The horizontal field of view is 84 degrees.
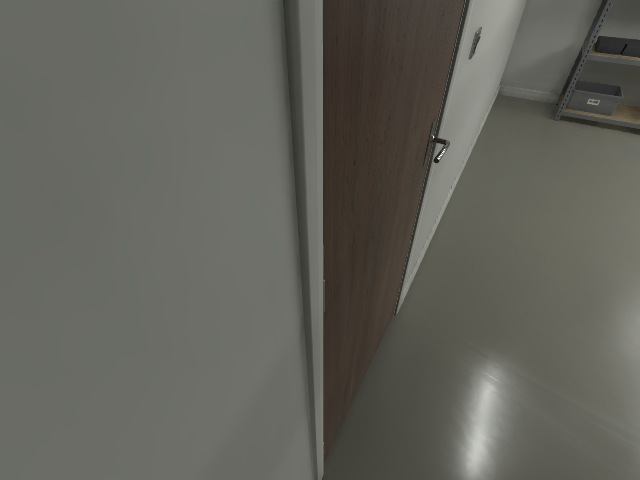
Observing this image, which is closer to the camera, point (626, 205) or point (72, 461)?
point (72, 461)

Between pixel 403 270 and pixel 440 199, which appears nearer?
pixel 403 270

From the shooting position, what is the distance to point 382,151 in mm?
690

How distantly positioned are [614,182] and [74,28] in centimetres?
348.3

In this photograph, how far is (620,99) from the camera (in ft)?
10.569

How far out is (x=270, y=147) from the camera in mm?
339

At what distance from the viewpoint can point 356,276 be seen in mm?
835

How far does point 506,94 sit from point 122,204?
4.599 m

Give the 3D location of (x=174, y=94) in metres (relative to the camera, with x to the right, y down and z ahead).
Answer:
(-0.091, -0.091, 0.225)

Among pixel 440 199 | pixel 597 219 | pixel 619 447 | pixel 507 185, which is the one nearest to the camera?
pixel 619 447

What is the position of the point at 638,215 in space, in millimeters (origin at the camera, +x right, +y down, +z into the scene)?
(2161, -166, 2427)

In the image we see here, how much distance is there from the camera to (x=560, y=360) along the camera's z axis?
1662 millimetres

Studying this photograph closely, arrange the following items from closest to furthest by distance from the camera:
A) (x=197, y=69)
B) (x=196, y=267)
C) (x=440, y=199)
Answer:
(x=197, y=69), (x=196, y=267), (x=440, y=199)

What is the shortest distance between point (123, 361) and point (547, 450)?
66.58 inches

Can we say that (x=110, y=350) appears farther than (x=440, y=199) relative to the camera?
No

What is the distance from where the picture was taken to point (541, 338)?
5.730ft

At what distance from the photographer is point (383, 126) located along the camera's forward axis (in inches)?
25.34

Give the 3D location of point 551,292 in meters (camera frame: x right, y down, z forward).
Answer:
(1.263, 0.287, 1.952)

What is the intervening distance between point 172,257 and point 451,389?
1.601m

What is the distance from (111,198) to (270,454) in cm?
63.0

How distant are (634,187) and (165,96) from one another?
11.374 ft

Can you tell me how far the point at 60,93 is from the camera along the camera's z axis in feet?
0.552

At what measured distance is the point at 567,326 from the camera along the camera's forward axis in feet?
5.889
